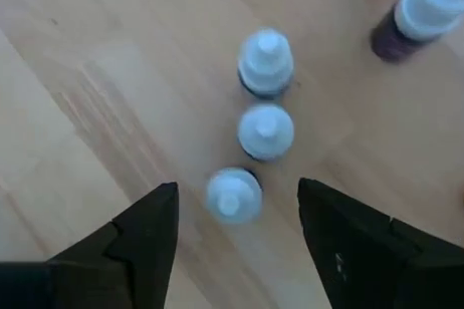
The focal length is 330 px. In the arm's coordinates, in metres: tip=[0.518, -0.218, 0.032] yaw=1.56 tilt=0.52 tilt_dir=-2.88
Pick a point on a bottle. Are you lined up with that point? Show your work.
Bottle: at (428, 13)
Going straight down, the gripper lands at: (236, 188)
Gap right in the image ≈ 0.058 m
Gap up in the image ≈ 0.052 m
Image right, in the arm's axes = (cos(yaw), sin(yaw)) = (cos(1.56), sin(1.56)) = (0.011, 1.000)
Image up, in the arm's axes = (-sin(yaw), cos(yaw)) = (-1.000, 0.011)
Move = gap right × image right + gap up × image up = 0.058 × (0.011, 1.000) + 0.052 × (-1.000, 0.011) = (-0.051, 0.059) m
New position = tip + move = (0.518, -0.218) + (-0.051, 0.059) = (0.467, -0.159) m
Distance to move = √((-0.051)² + 0.059²) = 0.078 m
Lined up (within 0.02 m)? 0.078 ≥ 0.02, so no
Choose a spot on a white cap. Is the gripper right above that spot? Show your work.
White cap: at (265, 127)
Going straight down, the gripper lands at: (236, 188)
Gap right in the image ≈ 0.010 m
Gap up in the image ≈ 0.018 m
Image right, in the arm's axes = (cos(yaw), sin(yaw)) = (cos(1.56), sin(1.56)) = (0.011, 1.000)
Image up, in the arm's axes = (-sin(yaw), cos(yaw)) = (-1.000, 0.011)
Move = gap right × image right + gap up × image up = 0.010 × (0.011, 1.000) + 0.018 × (-1.000, 0.011) = (-0.018, 0.010) m
New position = tip + move = (0.518, -0.218) + (-0.018, 0.010) = (0.500, -0.208) m
Distance to move = √((-0.018)² + 0.010²) = 0.021 m
Lined up (within 0.02 m)? 0.021 ≥ 0.02, so no
